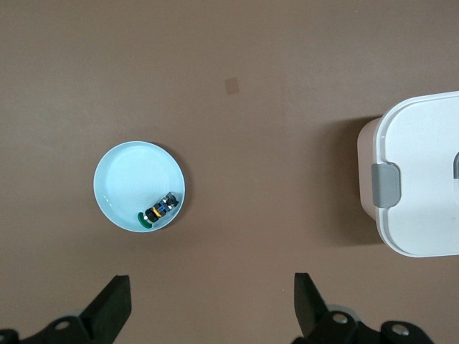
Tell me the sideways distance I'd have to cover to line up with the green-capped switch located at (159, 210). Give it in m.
left 0.129
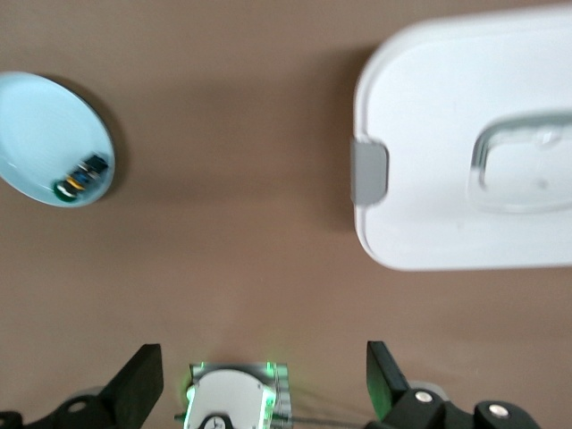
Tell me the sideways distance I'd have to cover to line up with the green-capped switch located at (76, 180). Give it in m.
left 0.281
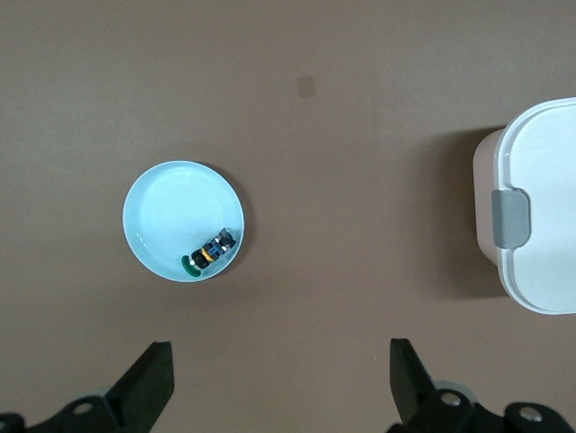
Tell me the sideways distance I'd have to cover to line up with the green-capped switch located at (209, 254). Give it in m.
left 0.132
